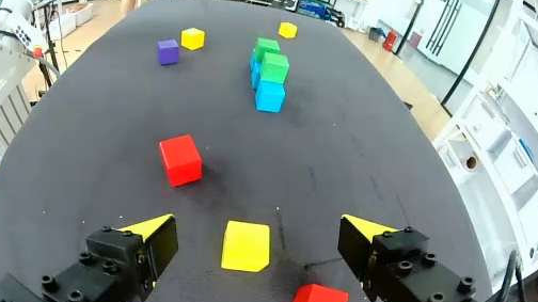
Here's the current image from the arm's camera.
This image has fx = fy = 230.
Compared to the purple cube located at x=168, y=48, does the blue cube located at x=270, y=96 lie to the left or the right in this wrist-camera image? Right
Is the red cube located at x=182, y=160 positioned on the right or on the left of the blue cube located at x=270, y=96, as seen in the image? Left
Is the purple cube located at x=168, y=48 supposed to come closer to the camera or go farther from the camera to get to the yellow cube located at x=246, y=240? Closer
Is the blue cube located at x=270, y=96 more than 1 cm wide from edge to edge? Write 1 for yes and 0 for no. 1
